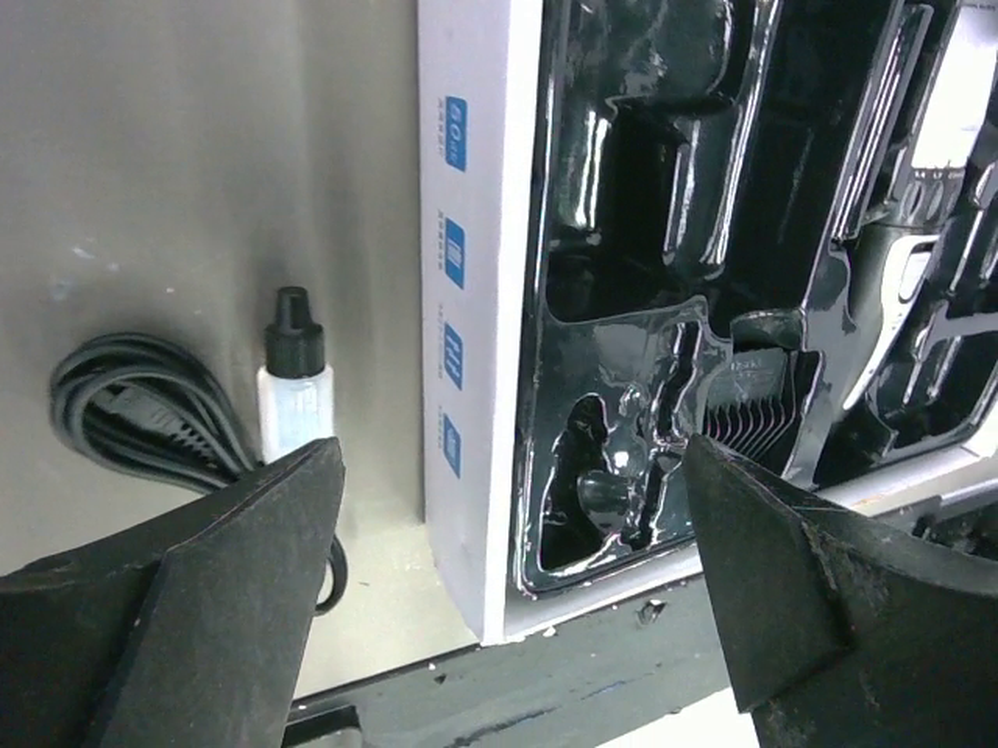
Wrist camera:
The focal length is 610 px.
1. Ignore everything else; how wide is the black cap?
1.5 cm
2. What's nearer the camera in this picture, the black cap or the white box seen at <479, 45>?
a) the white box b) the black cap
a) the white box
3. Give the 3D distance separating the black cap seen at <297, 351> and the white box seen at <479, 45>.
a) 4.5 cm b) 2.2 cm c) 9.0 cm d) 18.2 cm
c) 9.0 cm
4. How long is it, the black cap?
a) 1.2 cm b) 2.5 cm c) 0.6 cm
b) 2.5 cm
